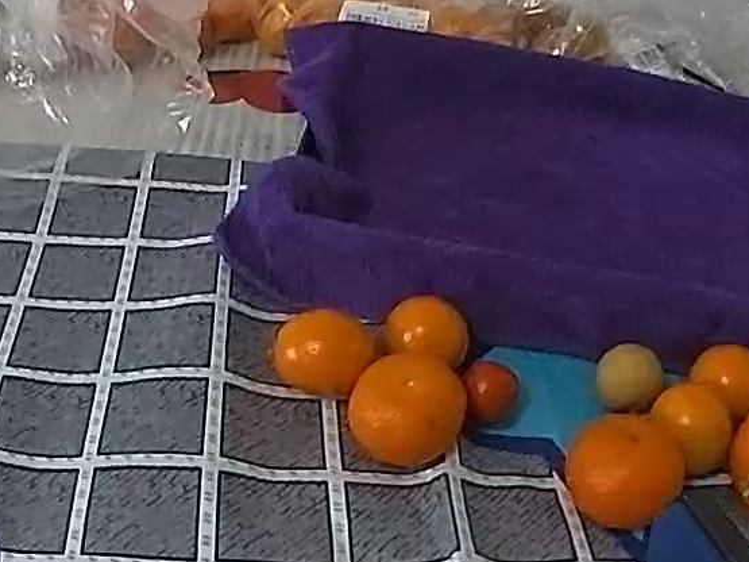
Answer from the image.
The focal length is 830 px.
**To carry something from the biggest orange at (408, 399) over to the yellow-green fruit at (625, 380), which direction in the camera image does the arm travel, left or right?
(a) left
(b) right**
b

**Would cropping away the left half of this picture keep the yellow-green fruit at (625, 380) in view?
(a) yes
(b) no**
a

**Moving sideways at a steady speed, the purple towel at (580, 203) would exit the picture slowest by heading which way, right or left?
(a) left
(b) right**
a

